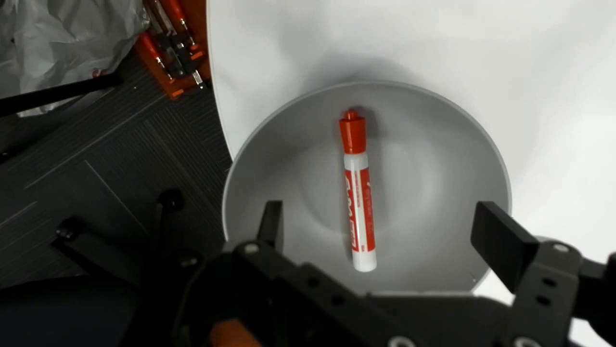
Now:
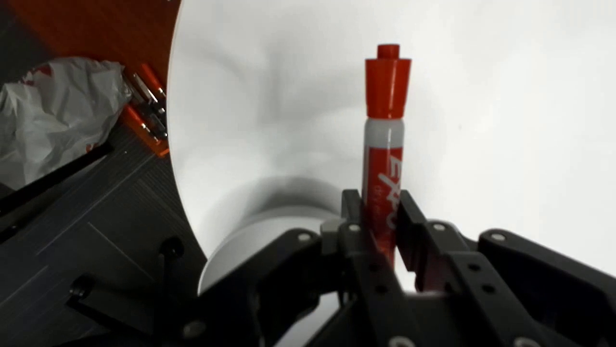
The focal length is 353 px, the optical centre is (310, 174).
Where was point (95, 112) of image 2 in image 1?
[107, 29]
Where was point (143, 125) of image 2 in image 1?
[158, 59]
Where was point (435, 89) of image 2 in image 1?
out of view
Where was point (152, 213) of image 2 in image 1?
[155, 160]
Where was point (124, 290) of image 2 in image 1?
[114, 239]
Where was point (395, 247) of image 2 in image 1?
moved
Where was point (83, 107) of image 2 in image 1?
[95, 21]
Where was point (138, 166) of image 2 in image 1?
[147, 105]
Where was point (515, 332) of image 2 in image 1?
on the gripper
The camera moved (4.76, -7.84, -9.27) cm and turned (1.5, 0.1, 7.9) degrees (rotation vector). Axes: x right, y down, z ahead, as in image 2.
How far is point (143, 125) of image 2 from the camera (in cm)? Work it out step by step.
In image 1: (158, 59)
Lens distortion: small
Without the rotation = (158, 59) rotated by (-1.5, -0.1, -7.9) degrees = (145, 91)
Shift in y = 91 − 125 = -34 px
Pixels from centre = 91 − 174 = -83 px
Depth = (focal length × move down − pixels from centre × move ahead) / shift = (353 × (-7.84) − (-83) × (-9.27)) / (-34) = (-2767.52 − 769.41) / (-34) = -3536.93 / (-34) = 104.0 cm
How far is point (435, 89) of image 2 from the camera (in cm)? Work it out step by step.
In image 1: out of view, so can't triangulate
Depth by eye ≈ 30.6 cm
